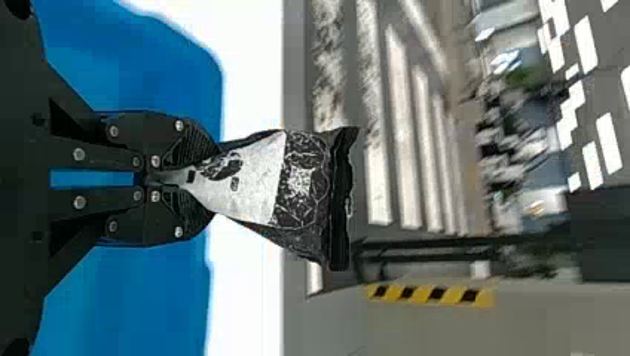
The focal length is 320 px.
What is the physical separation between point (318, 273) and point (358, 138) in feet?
3.786

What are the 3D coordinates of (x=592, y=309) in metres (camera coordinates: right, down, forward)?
(1.302, 0.635, 1.529)

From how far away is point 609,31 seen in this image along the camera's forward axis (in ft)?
15.802

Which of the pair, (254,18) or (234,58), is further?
(254,18)

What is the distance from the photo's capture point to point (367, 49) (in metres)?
2.974

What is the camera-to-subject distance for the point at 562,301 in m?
1.597

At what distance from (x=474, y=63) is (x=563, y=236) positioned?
7026mm

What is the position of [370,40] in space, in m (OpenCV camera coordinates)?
(0.486, -1.295, 3.054)

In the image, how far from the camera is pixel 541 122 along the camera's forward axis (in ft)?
20.626

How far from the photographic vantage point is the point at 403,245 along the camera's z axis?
4.562ft

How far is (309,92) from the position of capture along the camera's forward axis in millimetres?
2022

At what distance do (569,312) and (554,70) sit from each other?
628.5 cm

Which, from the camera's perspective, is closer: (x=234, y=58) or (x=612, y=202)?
(x=234, y=58)

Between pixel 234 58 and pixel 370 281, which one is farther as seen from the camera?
pixel 370 281

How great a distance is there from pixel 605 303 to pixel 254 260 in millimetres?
1864

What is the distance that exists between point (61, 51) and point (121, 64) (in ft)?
0.139

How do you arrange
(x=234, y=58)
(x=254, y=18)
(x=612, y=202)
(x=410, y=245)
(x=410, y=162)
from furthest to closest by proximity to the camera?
(x=410, y=162)
(x=410, y=245)
(x=612, y=202)
(x=254, y=18)
(x=234, y=58)

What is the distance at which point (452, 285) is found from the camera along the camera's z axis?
2053 mm

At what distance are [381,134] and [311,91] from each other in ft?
3.566

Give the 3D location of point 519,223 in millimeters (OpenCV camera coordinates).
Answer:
(3985, 930, 6389)

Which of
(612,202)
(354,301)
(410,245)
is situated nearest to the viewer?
(612,202)

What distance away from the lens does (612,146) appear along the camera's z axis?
489.8 centimetres

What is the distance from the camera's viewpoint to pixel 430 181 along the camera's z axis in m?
4.050
